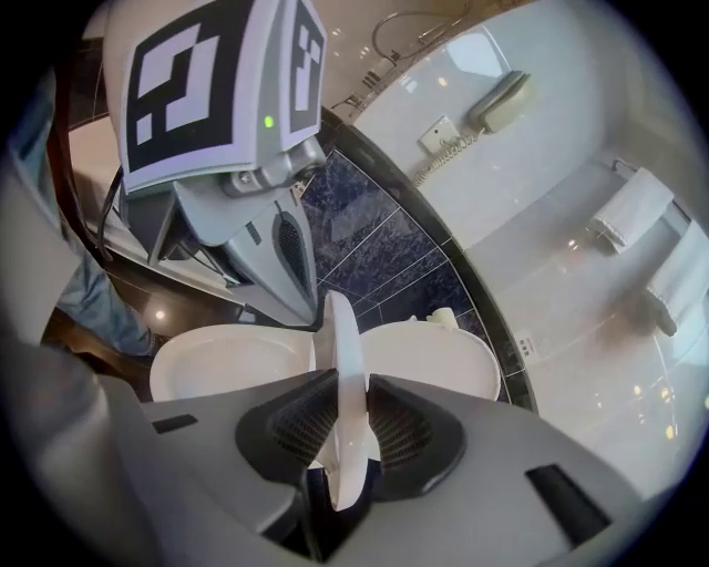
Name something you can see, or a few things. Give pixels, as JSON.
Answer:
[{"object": "bowl", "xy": [211, 366]}]

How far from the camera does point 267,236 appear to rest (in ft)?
0.295

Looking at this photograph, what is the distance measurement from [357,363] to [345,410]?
0.109 feet

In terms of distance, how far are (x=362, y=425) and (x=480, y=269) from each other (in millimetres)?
625

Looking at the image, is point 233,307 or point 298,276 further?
point 233,307

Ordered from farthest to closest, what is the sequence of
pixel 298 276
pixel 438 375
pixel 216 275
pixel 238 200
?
1. pixel 216 275
2. pixel 438 375
3. pixel 298 276
4. pixel 238 200

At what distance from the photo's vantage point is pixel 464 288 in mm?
540

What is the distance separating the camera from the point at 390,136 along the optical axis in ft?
0.946

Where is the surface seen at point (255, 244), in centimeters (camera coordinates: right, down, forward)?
(-5.4, -2.5, 8.0)

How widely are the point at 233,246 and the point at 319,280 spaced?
0.611 metres

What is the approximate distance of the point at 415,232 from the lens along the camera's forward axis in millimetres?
509

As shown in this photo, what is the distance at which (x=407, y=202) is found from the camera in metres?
0.422

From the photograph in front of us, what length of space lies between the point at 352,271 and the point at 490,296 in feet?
1.619

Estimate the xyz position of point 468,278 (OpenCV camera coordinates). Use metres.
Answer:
(0.406, -0.041, 0.539)

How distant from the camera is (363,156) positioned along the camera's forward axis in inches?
12.67

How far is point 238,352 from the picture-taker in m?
0.387

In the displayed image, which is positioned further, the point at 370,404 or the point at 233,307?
the point at 233,307

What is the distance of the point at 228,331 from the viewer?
0.374 metres
